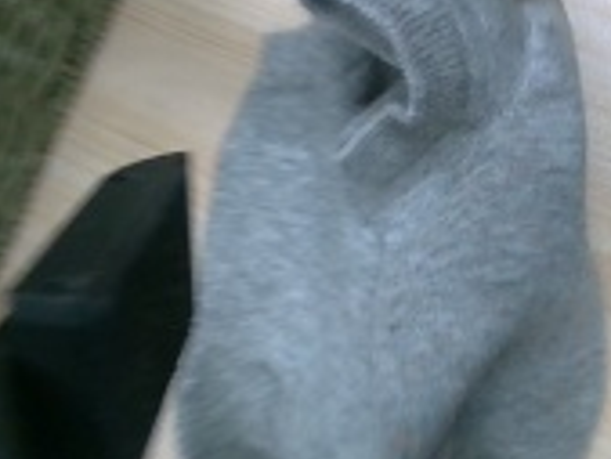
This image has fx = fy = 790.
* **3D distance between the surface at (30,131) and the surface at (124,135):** 2.3 centimetres
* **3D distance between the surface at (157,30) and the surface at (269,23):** 3.0 centimetres
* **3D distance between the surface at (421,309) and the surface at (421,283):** 0.5 centimetres
